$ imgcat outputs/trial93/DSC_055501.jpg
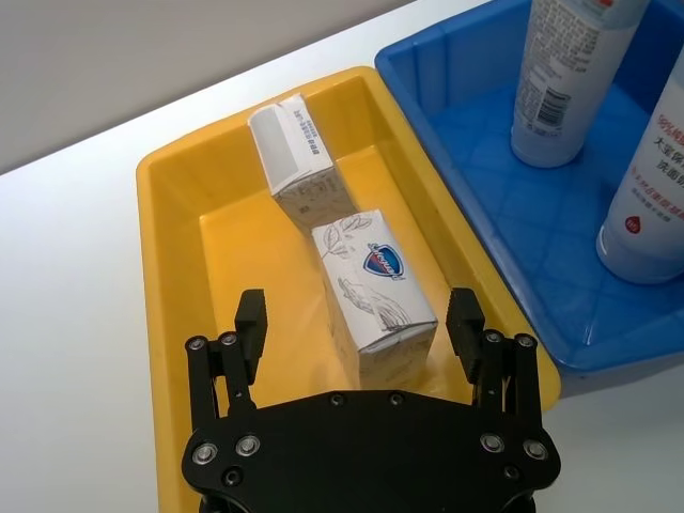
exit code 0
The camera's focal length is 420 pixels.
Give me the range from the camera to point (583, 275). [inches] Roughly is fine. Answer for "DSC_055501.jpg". ~10 inches
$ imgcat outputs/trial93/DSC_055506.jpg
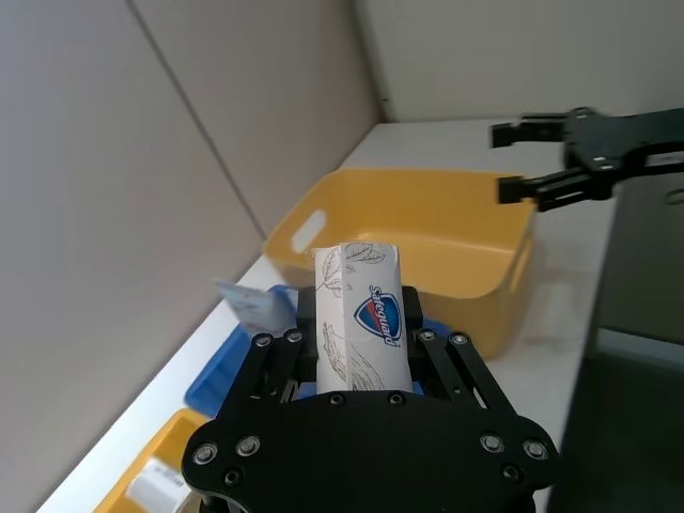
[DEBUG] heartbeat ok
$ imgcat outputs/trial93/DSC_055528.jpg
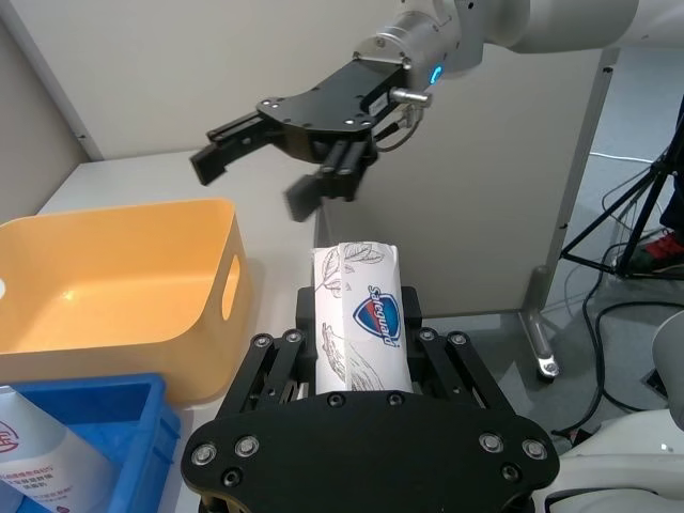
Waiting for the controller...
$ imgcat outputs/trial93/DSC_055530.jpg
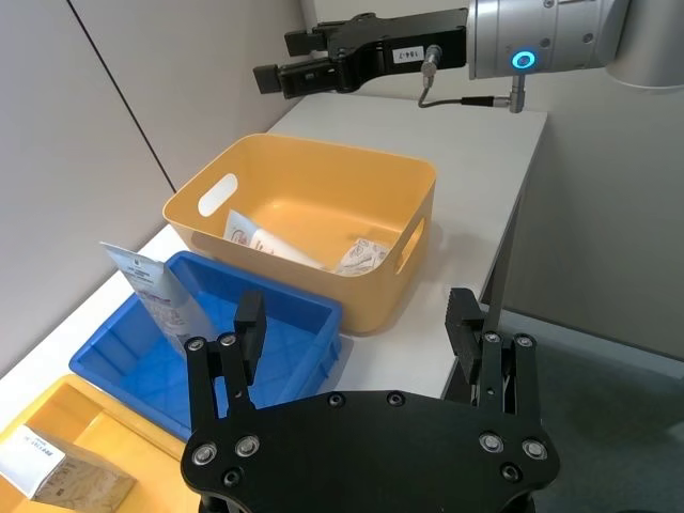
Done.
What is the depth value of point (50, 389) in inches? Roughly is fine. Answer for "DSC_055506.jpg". ~19 inches
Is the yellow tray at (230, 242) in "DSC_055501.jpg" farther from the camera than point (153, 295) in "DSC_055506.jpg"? No
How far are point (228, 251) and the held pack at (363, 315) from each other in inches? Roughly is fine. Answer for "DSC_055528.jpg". ~12 inches
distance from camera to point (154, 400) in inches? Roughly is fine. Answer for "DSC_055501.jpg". ~8 inches
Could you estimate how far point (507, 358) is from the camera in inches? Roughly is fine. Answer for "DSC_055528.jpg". ~47 inches
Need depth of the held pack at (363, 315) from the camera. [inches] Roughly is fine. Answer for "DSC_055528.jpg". ~6 inches
